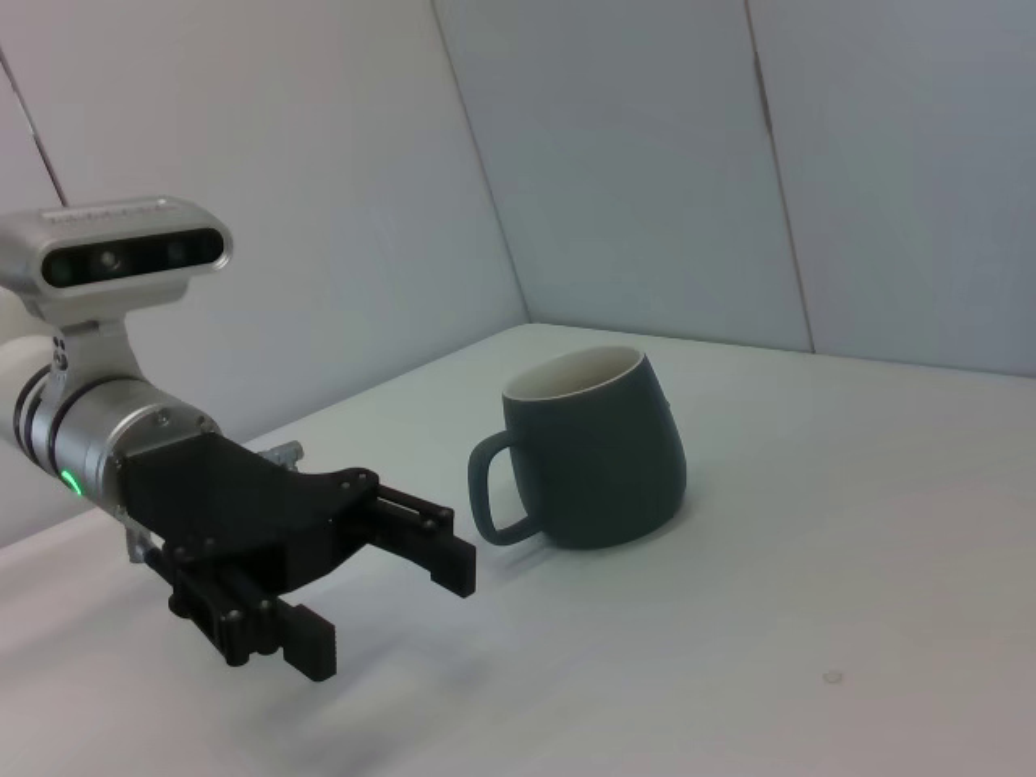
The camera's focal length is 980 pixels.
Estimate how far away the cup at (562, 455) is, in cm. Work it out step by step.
Real size ~ 11.6 cm
Endpoints: (468, 476), (676, 430)
Size in pixels = sqrt((676 - 468)**2 + (476 - 430)**2) = 213 px
Distance from the camera = focal length * real size / size in pixels = 980 * 11.6 / 213 = 53.4 cm
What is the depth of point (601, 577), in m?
0.49
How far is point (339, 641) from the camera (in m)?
0.51
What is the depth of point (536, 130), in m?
0.87
